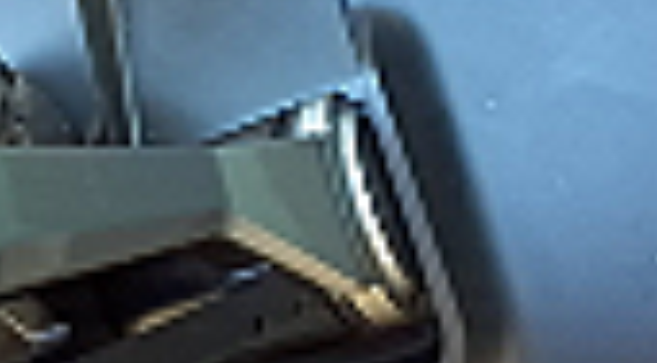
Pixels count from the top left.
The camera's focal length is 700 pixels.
**Question:** The spot at pixel (x=653, y=65) — depth? Reply in plain English.
**Answer:** The spot at pixel (x=653, y=65) appears at a camera distance of 37.4 cm.

**Question:** The spot at pixel (x=112, y=88) — depth? Reply in plain English.
**Answer:** The spot at pixel (x=112, y=88) appears at a camera distance of 54.5 cm.

**Question:** The spot at pixel (x=274, y=227) — depth? Reply in plain English.
**Answer:** The spot at pixel (x=274, y=227) appears at a camera distance of 28.5 cm.

**Question:** The spot at pixel (x=568, y=19) — depth? Reply in plain English.
**Answer:** The spot at pixel (x=568, y=19) appears at a camera distance of 39.2 cm.

**Question:** The spot at pixel (x=367, y=243) — depth? Reply in plain English.
**Answer:** The spot at pixel (x=367, y=243) appears at a camera distance of 33.4 cm.

**Question:** The spot at pixel (x=436, y=135) — depth? Reply in plain English.
**Answer:** The spot at pixel (x=436, y=135) appears at a camera distance of 39.9 cm.

